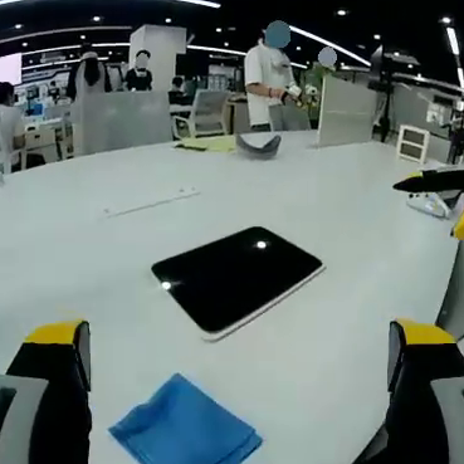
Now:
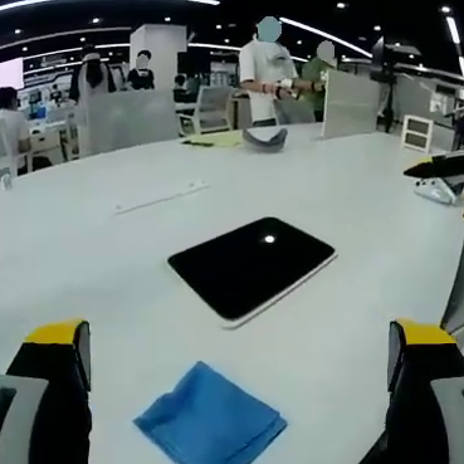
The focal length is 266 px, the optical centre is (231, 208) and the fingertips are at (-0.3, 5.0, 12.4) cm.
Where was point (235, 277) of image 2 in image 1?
[220, 287]
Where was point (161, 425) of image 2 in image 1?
[136, 435]
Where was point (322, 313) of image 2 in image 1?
[306, 328]
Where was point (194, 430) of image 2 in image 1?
[168, 443]
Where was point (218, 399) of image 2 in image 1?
[193, 412]
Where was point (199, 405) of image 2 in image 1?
[174, 418]
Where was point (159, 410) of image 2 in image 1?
[133, 421]
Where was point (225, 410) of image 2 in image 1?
[200, 424]
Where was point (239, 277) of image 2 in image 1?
[224, 287]
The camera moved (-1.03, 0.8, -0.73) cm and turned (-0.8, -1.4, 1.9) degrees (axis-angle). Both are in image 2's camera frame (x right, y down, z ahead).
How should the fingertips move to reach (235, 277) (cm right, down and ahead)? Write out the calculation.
Match in image 1: (220, 287)
Lens distortion: small
With the camera's turn undone = (220, 287) rotated by (0.8, 1.4, -1.9) degrees = (229, 283)
Disparity in x = 229 - 235 = -6 px, too small to triangulate
Depth by eye ≈ 35.7 cm
Right of the camera ≈ 0.6 cm
Down from the camera ≈ 9.4 cm
Offset = (right, down, depth) - fingertips = (0.6, 9.4, 35.7) - (-0.3, 5.0, 12.4) = (0.9, 4.4, 23.3) cm
Between the fingers? no
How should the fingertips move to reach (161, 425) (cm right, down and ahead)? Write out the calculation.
Match in image 1: (136, 435)
Lens distortion: too large to triangulate
Depth by eye ≈ 16.4 cm
Right of the camera ≈ -6.0 cm
Down from the camera ≈ 18.5 cm
Offset = (right, down, depth) - fingertips = (-6.0, 18.5, 16.4) - (-0.3, 5.0, 12.4) = (-5.7, 13.5, 4.0) cm
Between the fingers? no
